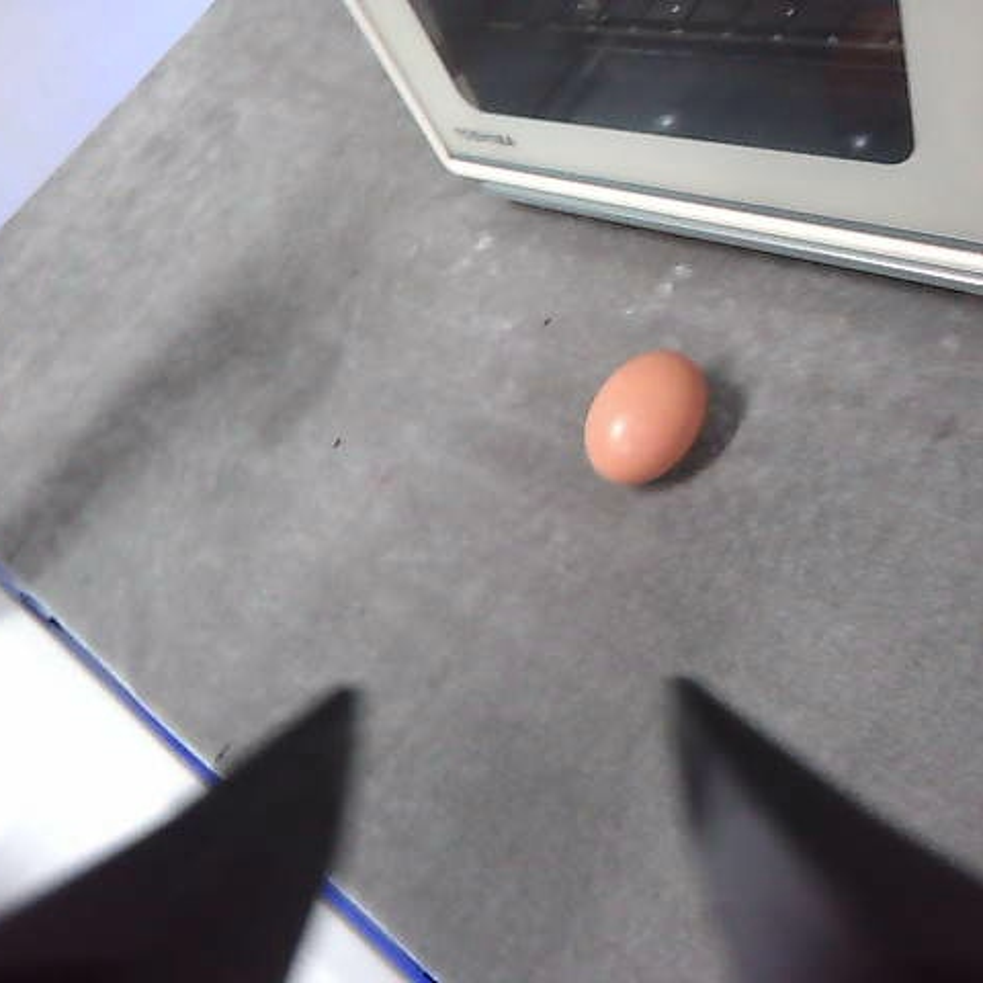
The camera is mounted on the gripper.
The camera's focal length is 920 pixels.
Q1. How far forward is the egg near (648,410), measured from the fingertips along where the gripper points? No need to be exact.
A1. About 0.23 m along the axis.

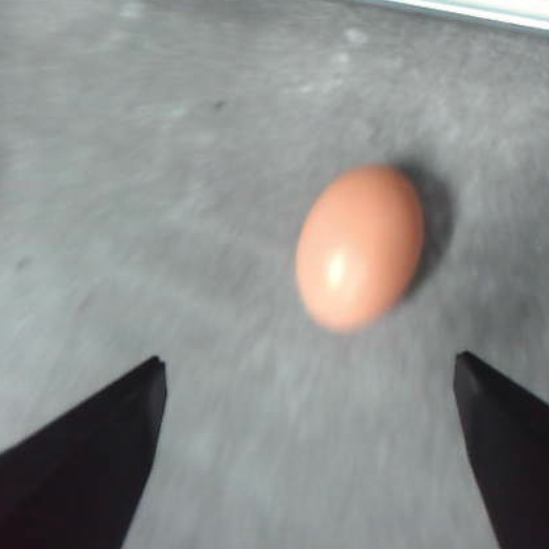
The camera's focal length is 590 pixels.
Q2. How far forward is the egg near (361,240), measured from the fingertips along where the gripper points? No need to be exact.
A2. About 0.08 m along the axis.

